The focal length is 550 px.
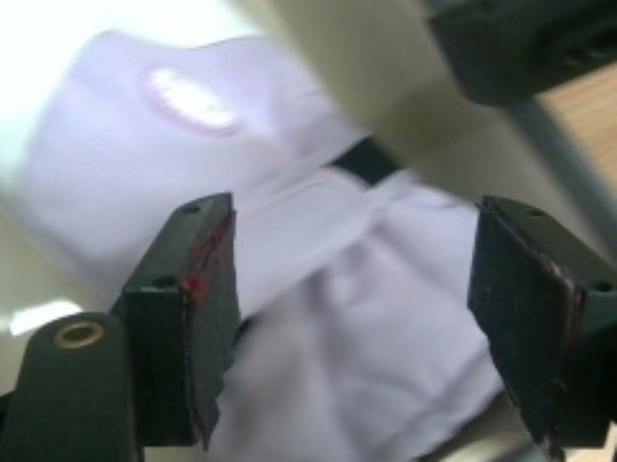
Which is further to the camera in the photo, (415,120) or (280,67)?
(415,120)

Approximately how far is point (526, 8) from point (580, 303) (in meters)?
0.052

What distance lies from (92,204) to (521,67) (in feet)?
0.316

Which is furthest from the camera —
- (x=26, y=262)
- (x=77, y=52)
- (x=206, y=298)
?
(x=26, y=262)

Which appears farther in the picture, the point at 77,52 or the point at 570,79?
the point at 77,52

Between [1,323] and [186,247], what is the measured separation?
144 mm

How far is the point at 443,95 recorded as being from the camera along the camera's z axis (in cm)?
19.3

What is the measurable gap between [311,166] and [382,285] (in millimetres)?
41

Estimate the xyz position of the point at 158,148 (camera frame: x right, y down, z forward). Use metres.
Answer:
(-0.037, -0.020, 0.136)

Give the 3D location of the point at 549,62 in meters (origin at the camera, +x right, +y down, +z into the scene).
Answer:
(0.045, -0.032, 0.102)

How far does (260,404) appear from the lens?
11.8 centimetres

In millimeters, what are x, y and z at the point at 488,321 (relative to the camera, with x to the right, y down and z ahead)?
(32, 16, 98)

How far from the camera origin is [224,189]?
13.8 centimetres

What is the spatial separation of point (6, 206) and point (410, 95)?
142 mm

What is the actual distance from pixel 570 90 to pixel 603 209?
0.541 ft

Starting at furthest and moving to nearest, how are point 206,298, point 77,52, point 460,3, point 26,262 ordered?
point 26,262
point 77,52
point 460,3
point 206,298

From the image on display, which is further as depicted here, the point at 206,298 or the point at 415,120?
the point at 415,120

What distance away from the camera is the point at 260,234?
0.432ft

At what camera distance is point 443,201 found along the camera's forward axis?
16.9 cm

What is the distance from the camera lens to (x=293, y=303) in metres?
0.140

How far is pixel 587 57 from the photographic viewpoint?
10.2 cm

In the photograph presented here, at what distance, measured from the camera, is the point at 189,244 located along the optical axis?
0.080m

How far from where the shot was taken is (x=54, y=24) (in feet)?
0.496
